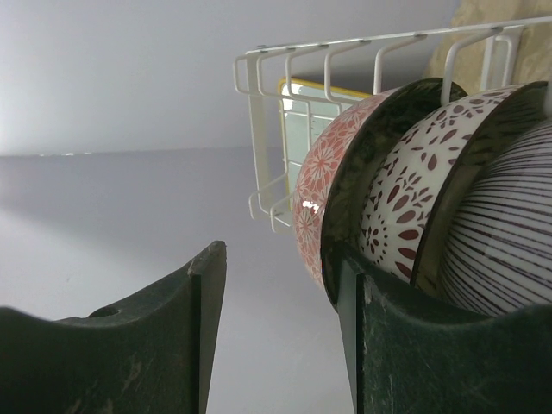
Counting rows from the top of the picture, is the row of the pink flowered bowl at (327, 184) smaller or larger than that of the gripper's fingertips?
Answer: smaller
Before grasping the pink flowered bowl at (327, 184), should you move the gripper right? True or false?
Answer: true
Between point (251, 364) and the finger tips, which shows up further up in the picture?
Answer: the finger tips
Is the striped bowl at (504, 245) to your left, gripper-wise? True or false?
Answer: false
